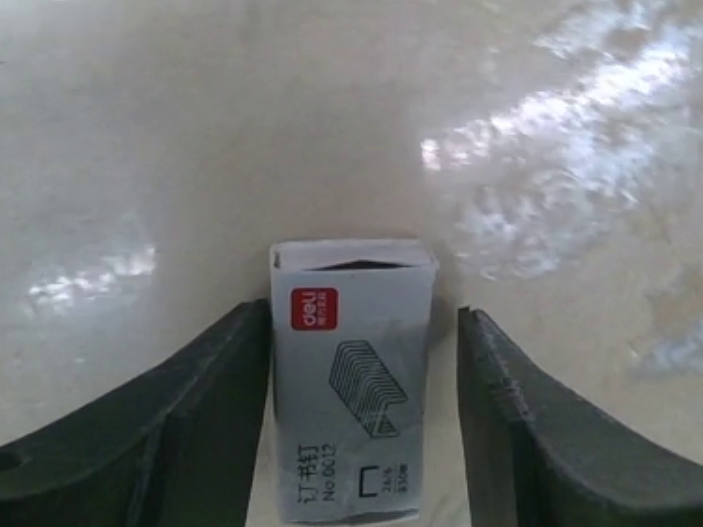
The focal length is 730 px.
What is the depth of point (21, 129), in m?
0.13
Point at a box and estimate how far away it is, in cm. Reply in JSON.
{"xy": [350, 301], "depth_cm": 13.6}
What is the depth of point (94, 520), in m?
0.06
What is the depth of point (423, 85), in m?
0.14
